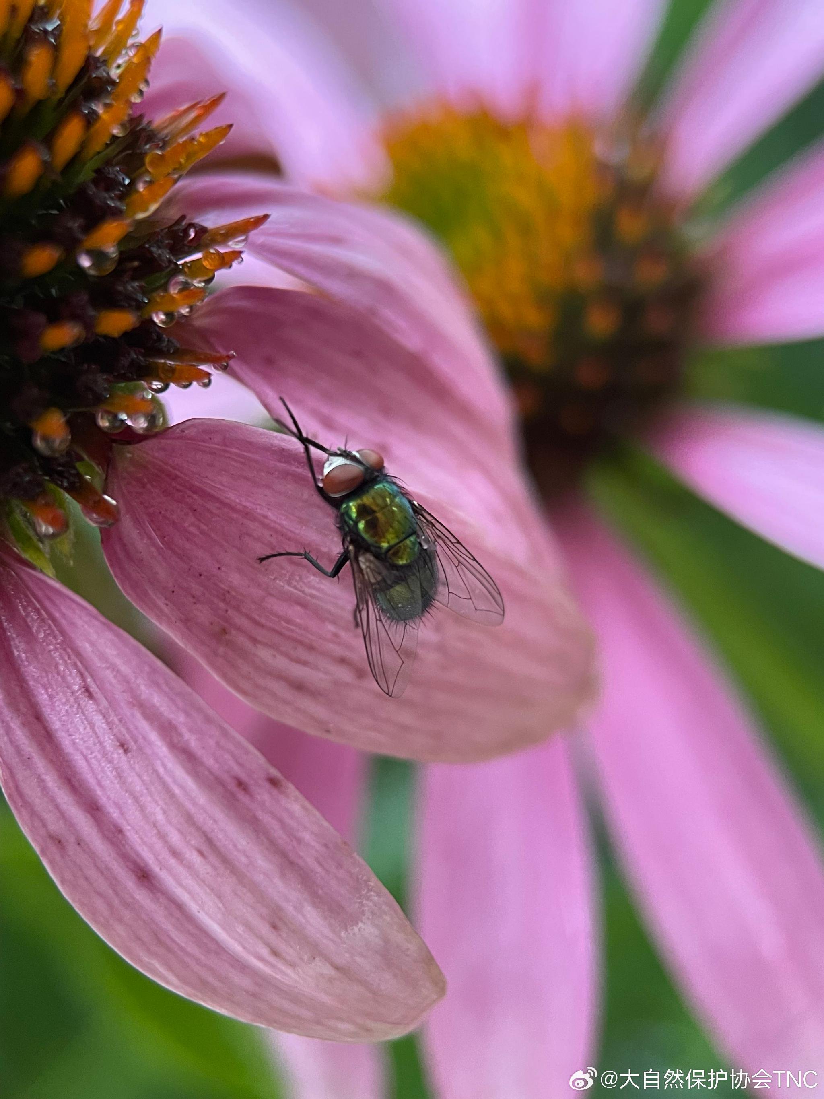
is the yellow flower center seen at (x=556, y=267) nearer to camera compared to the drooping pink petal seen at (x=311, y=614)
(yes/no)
no
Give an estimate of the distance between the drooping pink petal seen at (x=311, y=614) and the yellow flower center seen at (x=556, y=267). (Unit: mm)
about 50 mm
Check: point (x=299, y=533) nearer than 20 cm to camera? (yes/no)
yes
